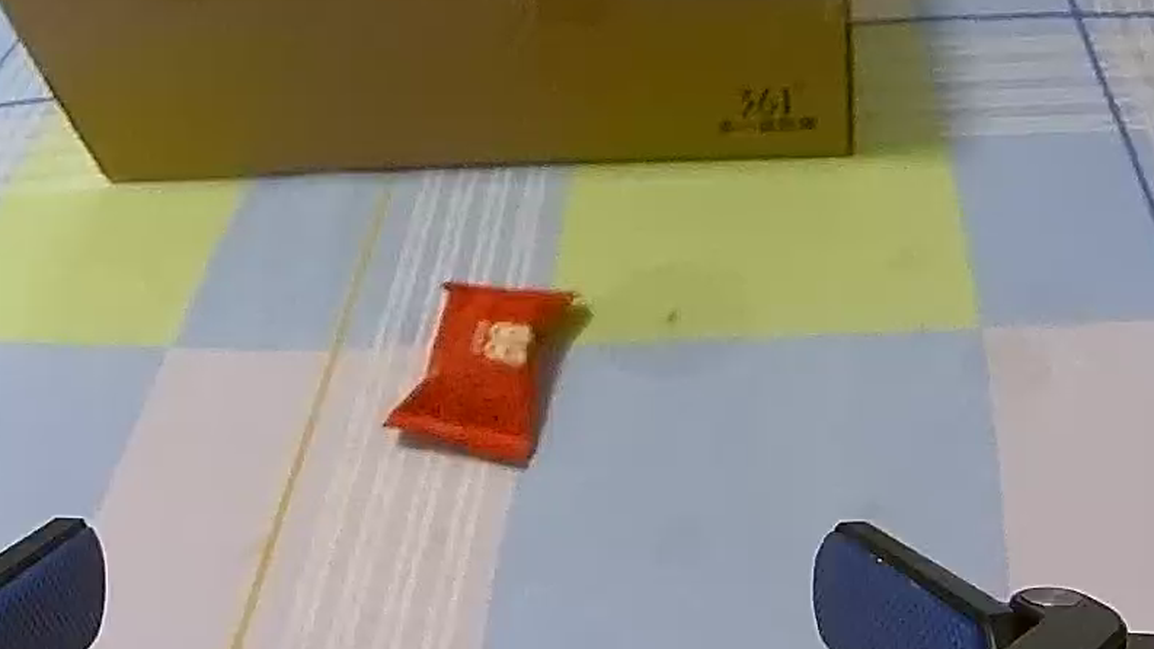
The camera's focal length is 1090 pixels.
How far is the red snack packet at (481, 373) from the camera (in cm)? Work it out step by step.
Real size ≈ 5.9 cm
Opposite edges: (454, 451), (511, 287)
Size in pixels = √((511 − 454)² + (451 − 287)²) = 174 px
Depth = focal length × real size ÷ size in pixels = 1090 × 5.9 ÷ 174 = 37.0 cm
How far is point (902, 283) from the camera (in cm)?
34.4
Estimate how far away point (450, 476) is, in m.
0.339
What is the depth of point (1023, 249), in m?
0.339
